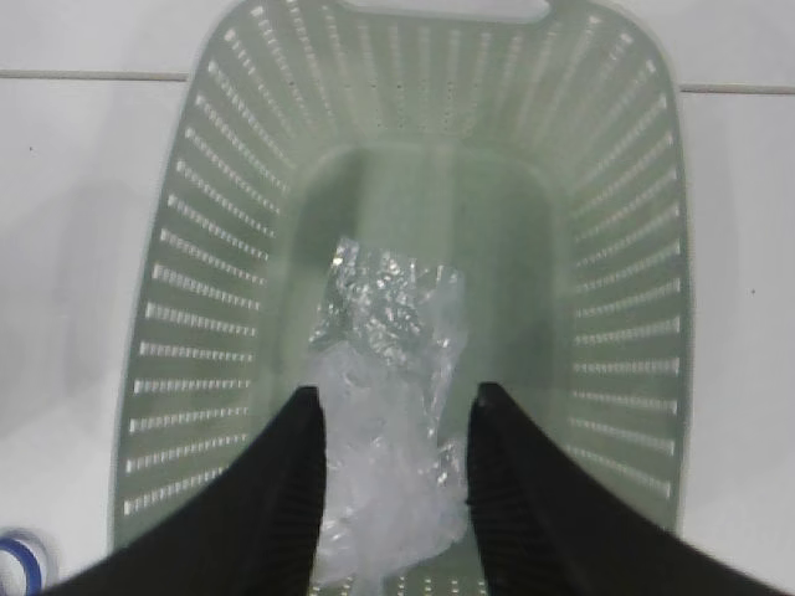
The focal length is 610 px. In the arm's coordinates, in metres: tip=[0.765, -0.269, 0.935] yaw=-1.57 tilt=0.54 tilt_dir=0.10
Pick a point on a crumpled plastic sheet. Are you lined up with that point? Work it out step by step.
Crumpled plastic sheet: pixel (386, 411)
Spot straight below the gripper: (407, 370)
Gap right in the image ≈ -0.009 m
Gap up in the image ≈ -0.017 m
Image right, in the arm's axes = (cos(yaw), sin(yaw)) = (cos(-1.57), sin(-1.57)) = (0.001, -1.000)
Image up, in the arm's axes = (-sin(yaw), cos(yaw)) = (1.000, 0.001)
Move = gap right × image right + gap up × image up = -0.009 × (0.001, -1.000) + (-0.017) × (1.000, 0.001) = (-0.017, 0.009) m
Goal = tip + move = (0.765, -0.269) + (-0.017, 0.009) = (0.748, -0.260) m
Distance to move = √((-0.017)² + 0.009²) = 0.019 m
Lined up (within 0.02 m)? 0.019 < 0.02, so yes
